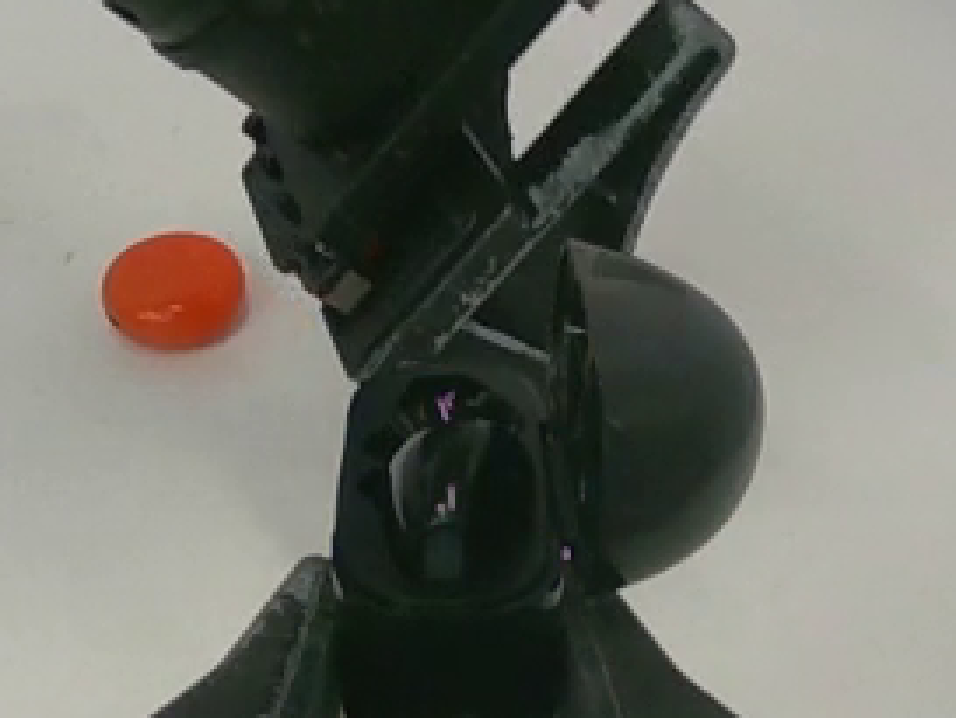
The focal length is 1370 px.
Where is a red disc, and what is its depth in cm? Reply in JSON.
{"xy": [176, 292], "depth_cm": 46.1}
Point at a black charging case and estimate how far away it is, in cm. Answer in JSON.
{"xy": [456, 579], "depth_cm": 12.2}
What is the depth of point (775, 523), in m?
0.413
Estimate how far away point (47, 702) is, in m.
0.366
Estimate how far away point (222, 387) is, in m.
0.454
